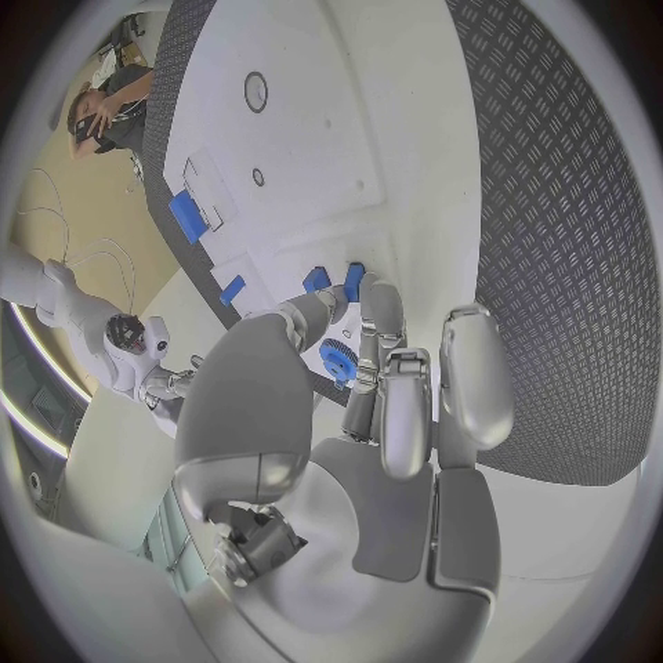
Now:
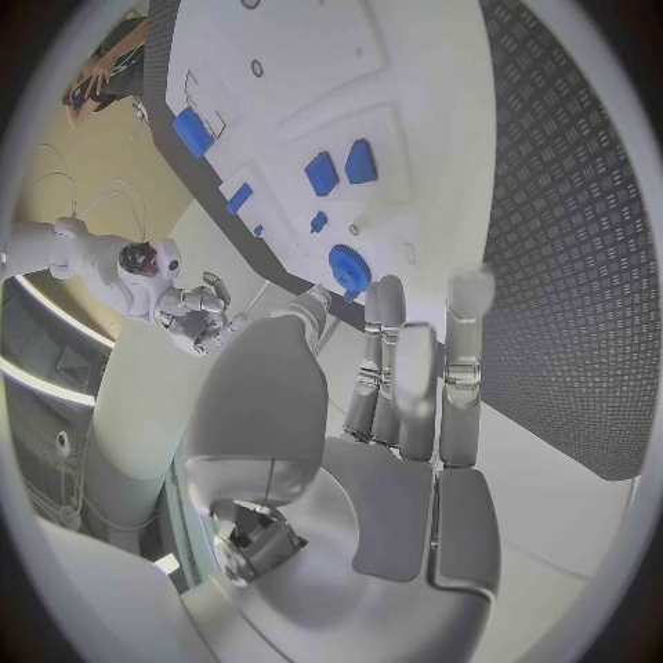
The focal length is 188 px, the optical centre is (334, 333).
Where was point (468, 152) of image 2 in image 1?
[453, 271]
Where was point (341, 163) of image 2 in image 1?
[337, 279]
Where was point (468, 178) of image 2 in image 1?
[452, 292]
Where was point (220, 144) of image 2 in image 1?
[216, 235]
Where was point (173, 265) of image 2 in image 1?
[161, 346]
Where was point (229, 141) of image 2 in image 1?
[226, 234]
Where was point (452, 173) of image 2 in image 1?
[438, 288]
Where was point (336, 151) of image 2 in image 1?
[332, 268]
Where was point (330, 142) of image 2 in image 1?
[327, 260]
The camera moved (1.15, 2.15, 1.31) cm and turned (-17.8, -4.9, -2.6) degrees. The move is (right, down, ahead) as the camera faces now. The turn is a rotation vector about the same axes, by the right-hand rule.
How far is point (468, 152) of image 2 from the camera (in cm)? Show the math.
Match in image 1: (453, 271)
Lens distortion: too large to triangulate
Estimated depth ≈ 6.7 cm
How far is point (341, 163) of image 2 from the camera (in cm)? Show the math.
Match in image 1: (337, 279)
Lens distortion: too large to triangulate
Estimated depth ≈ 11.7 cm
